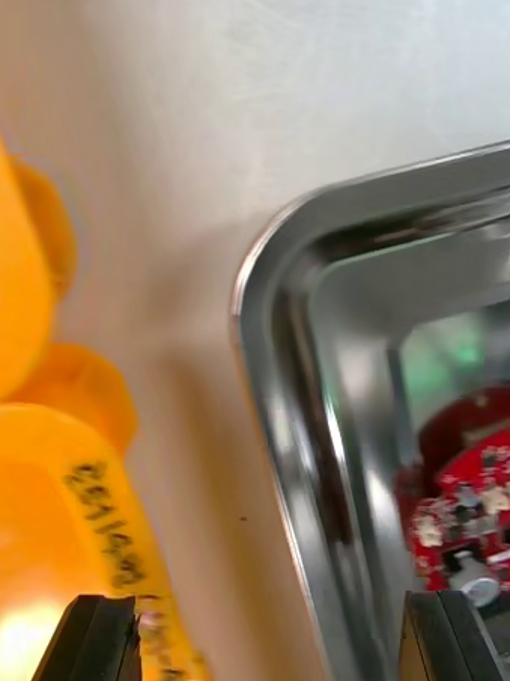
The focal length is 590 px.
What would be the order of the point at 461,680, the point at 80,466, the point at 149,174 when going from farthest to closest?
the point at 149,174 > the point at 80,466 > the point at 461,680

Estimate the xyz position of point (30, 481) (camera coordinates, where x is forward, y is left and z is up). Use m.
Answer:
(0.209, 0.078, -0.049)

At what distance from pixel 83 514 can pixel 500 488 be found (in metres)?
0.154

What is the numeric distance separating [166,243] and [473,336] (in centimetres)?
11.5

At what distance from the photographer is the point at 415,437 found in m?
0.225

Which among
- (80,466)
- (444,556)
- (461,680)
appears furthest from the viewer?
(444,556)

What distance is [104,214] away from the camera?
189mm

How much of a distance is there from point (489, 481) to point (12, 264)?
0.180 meters

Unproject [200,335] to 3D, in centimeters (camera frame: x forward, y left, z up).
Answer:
(20.5, 1.8, 0.2)

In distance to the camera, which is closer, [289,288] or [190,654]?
[190,654]

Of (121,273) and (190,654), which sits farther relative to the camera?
(121,273)

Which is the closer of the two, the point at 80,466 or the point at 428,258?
the point at 80,466

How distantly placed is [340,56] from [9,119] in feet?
0.336

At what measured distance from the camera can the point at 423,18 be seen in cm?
18.1

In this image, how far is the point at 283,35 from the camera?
17.8cm

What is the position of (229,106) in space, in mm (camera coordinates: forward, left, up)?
(183, 8, 73)

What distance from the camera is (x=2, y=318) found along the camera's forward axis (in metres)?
0.127

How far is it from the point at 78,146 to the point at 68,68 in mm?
22

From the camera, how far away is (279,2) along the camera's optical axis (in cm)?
17.5

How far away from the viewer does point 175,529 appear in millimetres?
228

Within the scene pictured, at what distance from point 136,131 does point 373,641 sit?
0.221 metres

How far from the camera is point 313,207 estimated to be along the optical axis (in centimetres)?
16.4

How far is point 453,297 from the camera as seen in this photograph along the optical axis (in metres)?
0.209
